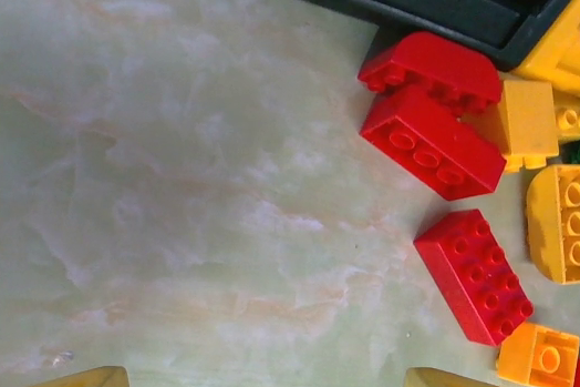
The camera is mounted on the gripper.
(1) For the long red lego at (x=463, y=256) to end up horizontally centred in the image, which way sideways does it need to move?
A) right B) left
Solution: B)
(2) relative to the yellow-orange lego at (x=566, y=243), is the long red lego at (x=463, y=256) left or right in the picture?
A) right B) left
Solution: B)
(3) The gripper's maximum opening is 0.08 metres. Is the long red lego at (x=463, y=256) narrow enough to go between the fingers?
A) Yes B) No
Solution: A)
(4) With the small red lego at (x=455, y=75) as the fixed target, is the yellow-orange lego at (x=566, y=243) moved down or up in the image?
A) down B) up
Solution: B)
